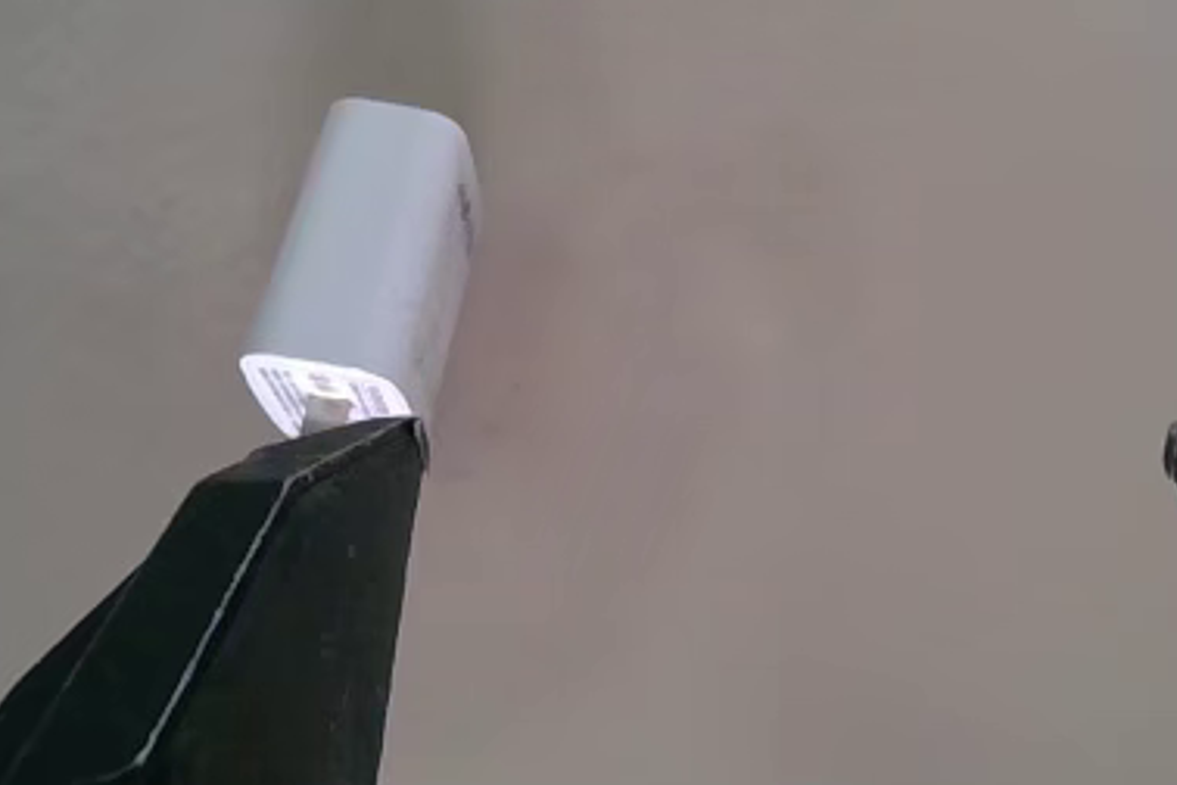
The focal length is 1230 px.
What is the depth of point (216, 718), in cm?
6.3
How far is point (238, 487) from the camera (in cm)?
7.5
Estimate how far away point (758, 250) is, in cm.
22.1
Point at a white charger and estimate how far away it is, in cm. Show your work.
Pixel: (356, 319)
Opposite edges: (282, 253), (460, 300)
Span in the image = √((460 − 282)² + (300 − 253)²) = 184 px
Physical span ≈ 2.9 cm
Distance = focal length × physical span ÷ span in the image = 1230 × 2.9 ÷ 184 = 19.4 cm
